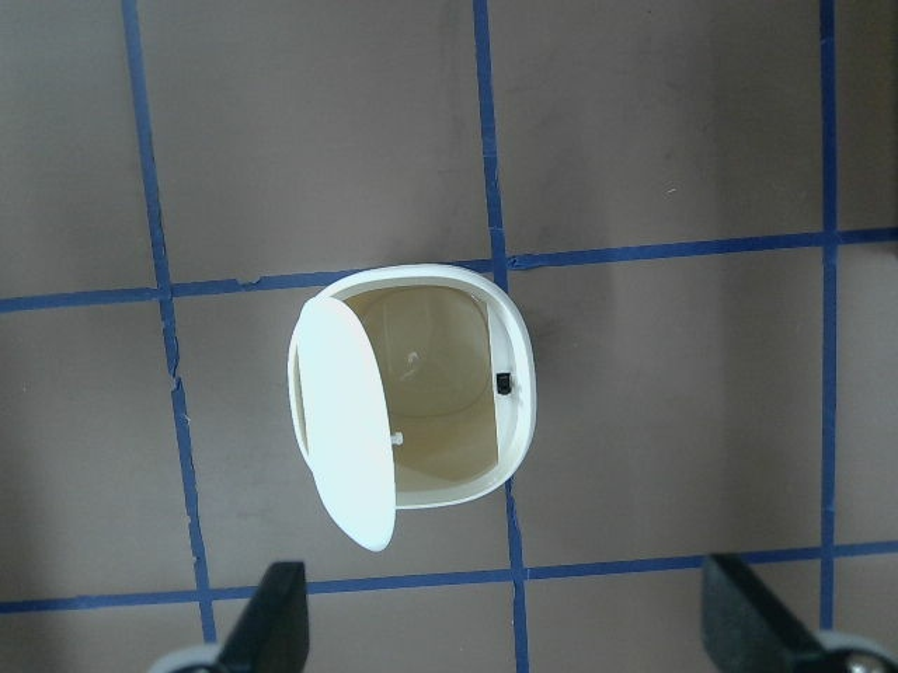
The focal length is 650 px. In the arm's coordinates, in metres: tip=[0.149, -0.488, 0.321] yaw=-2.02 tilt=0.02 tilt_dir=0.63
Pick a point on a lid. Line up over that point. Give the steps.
Lid: pixel (347, 424)
Where the gripper would land: (479, 380)
Gap right in the image ≈ -0.069 m
Gap up in the image ≈ 0.002 m
Image right, in the arm's axes = (cos(yaw), sin(yaw)) = (cos(-2.02), sin(-2.02)) = (-0.434, -0.901)
Image up, in the arm's axes = (-sin(yaw), cos(yaw)) = (0.901, -0.434)
Move = gap right * image right + gap up * image up = -0.069 * (-0.434, -0.901) + 0.002 * (0.901, -0.434) = (0.032, 0.061) m
Target = tip + move = (0.149, -0.488) + (0.032, 0.061) = (0.181, -0.427) m
Length of the move = sqrt(0.032^2 + 0.061^2) = 0.069 m
Lined up before the move (within 0.02 m)? 0.069 >= 0.02, so no
